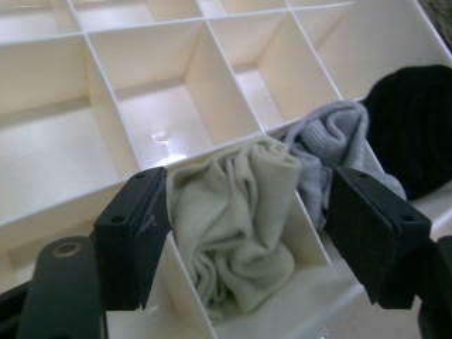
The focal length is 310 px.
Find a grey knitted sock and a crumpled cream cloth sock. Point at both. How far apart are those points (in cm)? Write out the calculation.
Grey knitted sock: pixel (332, 141), depth ≈ 13.5 cm
Crumpled cream cloth sock: pixel (238, 228), depth ≈ 11.2 cm
Difference in the image plane ≈ 5.4 cm
Depth difference = 13.5 - 11.2 = 2.3 cm
Total distance = √(difference in the image plane² + depth difference²) = √(5.4² + 2.3²) = 5.9 cm
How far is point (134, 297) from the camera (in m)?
0.07
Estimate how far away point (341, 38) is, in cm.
21.5
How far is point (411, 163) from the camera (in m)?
0.15
